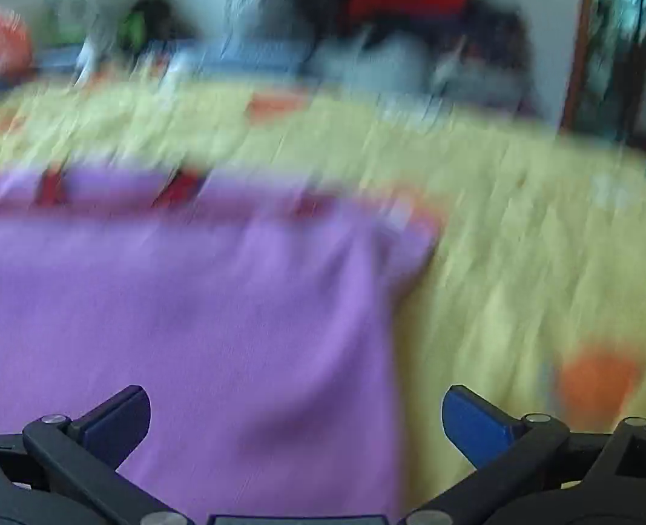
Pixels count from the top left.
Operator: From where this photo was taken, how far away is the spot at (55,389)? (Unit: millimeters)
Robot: Somewhere near 181 mm.
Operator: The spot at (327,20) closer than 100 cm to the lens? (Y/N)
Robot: N
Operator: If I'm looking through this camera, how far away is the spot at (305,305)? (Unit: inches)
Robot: Estimated at 9.3 in.
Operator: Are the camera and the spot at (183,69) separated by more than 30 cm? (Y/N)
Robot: Y
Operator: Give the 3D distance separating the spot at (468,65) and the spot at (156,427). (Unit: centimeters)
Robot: That's roughly 192.3 cm.
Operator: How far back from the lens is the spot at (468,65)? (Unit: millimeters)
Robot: The spot at (468,65) sits about 1722 mm away.
